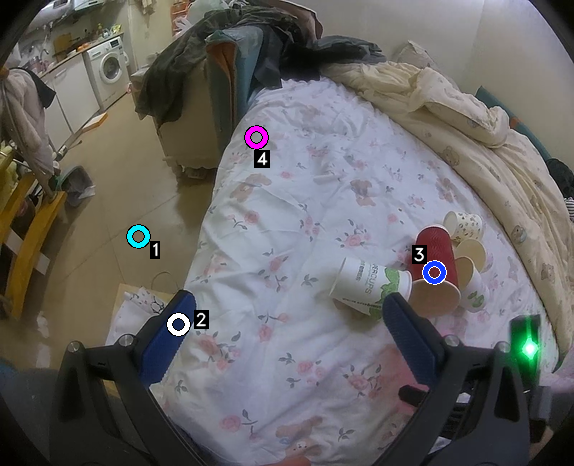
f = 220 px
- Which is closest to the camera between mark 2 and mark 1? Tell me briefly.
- Of mark 2 and mark 1, the lower depth value goes to mark 2.
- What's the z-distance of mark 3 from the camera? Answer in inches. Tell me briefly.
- The distance from the camera to mark 3 is 8.8 in.
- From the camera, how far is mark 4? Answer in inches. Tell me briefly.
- The z-distance from the camera to mark 4 is 16.2 in.
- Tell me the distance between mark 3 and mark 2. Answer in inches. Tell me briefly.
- Measured point to point, mark 3 and mark 2 are 10.5 in apart.
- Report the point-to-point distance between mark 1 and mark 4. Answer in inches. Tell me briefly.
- The 3D distance between mark 1 and mark 4 comes to 28.5 in.
